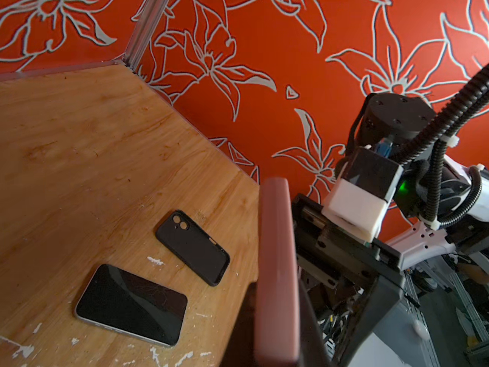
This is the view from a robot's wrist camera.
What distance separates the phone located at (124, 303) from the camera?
Looks like 0.365 m.
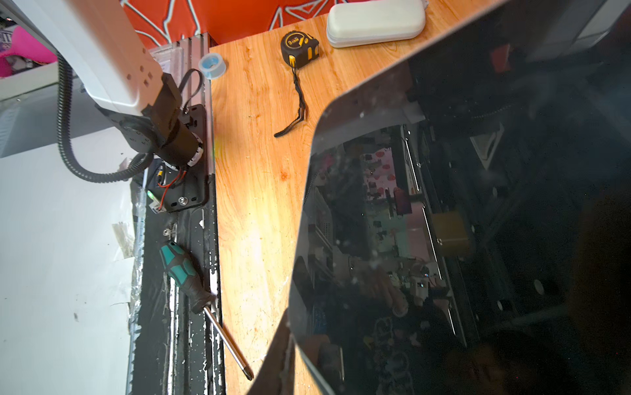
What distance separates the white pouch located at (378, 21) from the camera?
Looks like 0.407 m.
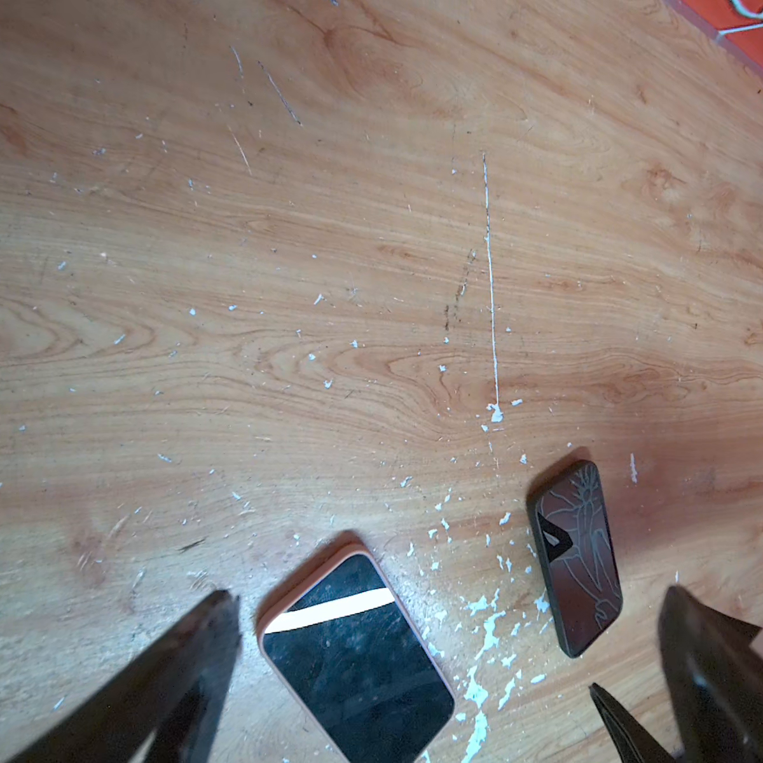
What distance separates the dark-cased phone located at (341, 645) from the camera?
Looks like 0.258 m.
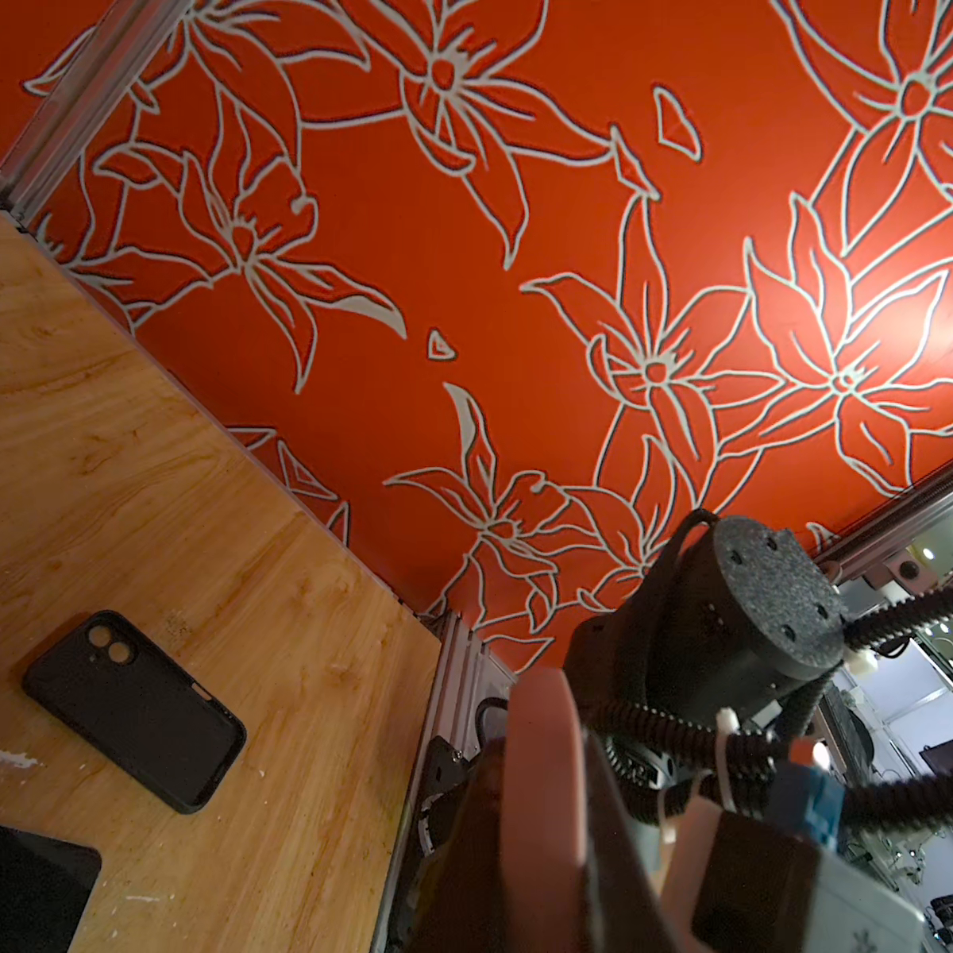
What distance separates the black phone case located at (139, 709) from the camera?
Looks like 0.399 m.
